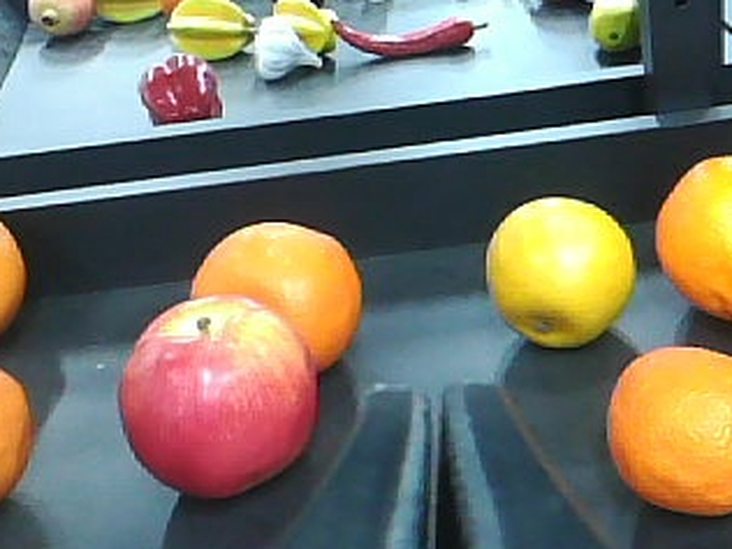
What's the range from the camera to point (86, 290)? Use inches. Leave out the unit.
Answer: 32.2
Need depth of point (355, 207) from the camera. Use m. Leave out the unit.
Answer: 0.786
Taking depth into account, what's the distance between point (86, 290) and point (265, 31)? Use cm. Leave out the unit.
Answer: 45.4
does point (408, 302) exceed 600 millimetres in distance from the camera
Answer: yes
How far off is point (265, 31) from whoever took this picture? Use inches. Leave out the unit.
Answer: 46.3
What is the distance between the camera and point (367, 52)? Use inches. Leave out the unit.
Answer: 48.2
